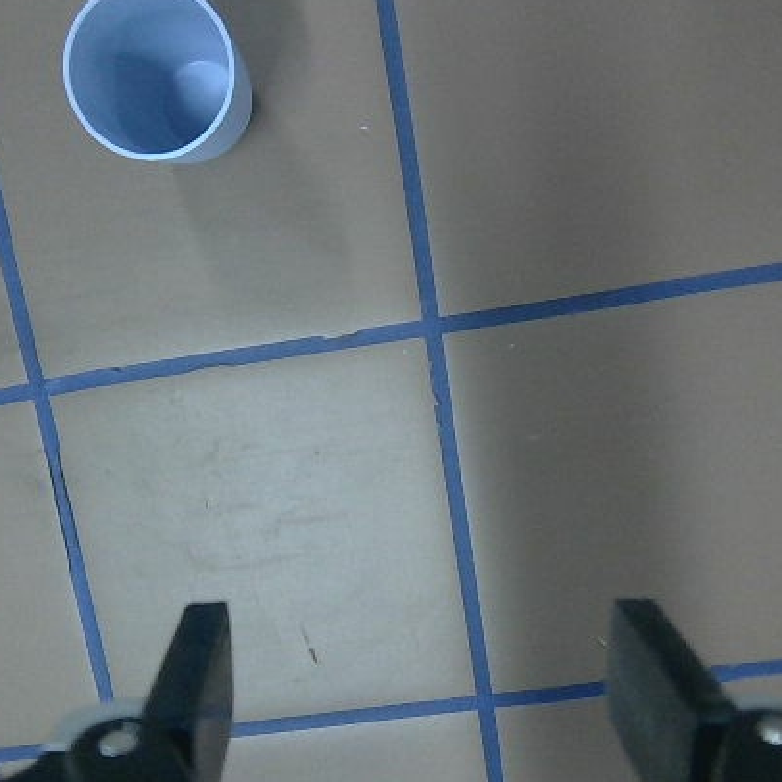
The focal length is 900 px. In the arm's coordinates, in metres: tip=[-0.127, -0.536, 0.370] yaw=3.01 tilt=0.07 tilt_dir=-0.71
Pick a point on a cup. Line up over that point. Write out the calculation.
Cup: pixel (156, 75)
Spot straight below the gripper: (427, 375)
Offset right in the image ≈ -0.146 m
Offset up in the image ≈ 0.168 m
Image right, in the arm's axes = (cos(yaw), sin(yaw)) = (cos(3.01), sin(3.01)) = (-0.991, 0.131)
Image up, in the arm's axes = (-sin(yaw), cos(yaw)) = (-0.131, -0.991)
Move = offset right · image right + offset up · image up = -0.146 · (-0.991, 0.131) + 0.168 · (-0.131, -0.991) = (0.123, -0.186) m
New position = tip + move = (-0.127, -0.536) + (0.123, -0.186) = (-0.004, -0.722) m
Length of the move = √(0.123² + (-0.186)²) = 0.223 m
Lined up before moving (within 0.02 m)? 0.223 ≥ 0.02, so no
